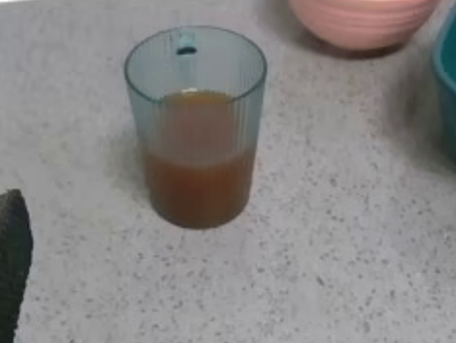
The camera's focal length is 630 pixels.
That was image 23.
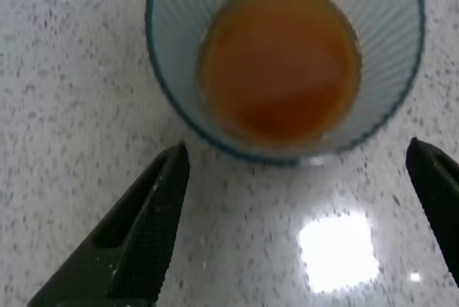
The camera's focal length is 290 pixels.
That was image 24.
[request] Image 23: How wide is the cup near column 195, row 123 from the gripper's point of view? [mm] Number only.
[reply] 75
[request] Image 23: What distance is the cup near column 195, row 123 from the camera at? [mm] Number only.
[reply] 358
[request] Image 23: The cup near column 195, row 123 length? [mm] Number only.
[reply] 130
